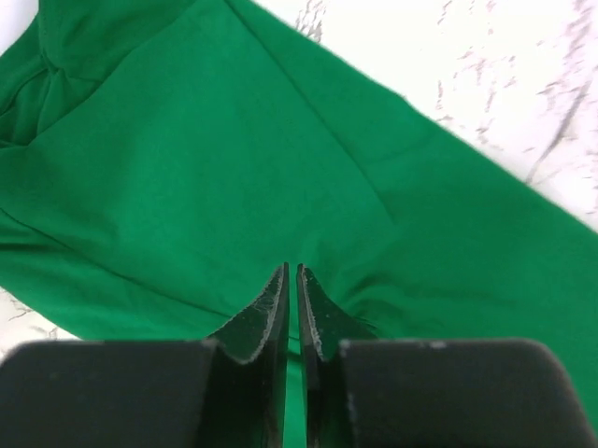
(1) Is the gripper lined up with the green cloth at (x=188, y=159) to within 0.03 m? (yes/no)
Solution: No.
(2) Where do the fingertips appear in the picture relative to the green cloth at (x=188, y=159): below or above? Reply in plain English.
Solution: The fingertips appear below the green cloth at (x=188, y=159) in the picture.
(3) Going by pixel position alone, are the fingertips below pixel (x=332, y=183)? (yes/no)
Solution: Yes.
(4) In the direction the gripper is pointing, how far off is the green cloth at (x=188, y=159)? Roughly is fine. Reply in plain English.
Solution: To be level with the green cloth at (x=188, y=159), the gripper must still advance 0.08 m.
